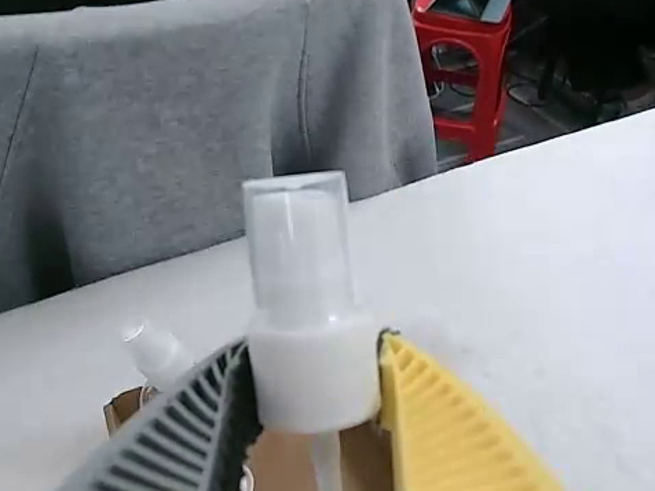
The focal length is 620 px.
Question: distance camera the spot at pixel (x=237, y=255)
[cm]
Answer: Roughly 52cm.

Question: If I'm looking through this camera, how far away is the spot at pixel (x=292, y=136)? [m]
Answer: Roughly 0.52m.

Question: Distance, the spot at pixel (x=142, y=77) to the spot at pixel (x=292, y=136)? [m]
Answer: Roughly 0.14m.

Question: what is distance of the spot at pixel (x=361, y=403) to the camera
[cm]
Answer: Roughly 11cm.

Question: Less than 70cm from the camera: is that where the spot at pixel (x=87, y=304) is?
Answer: Yes.

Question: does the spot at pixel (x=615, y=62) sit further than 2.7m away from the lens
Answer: No.

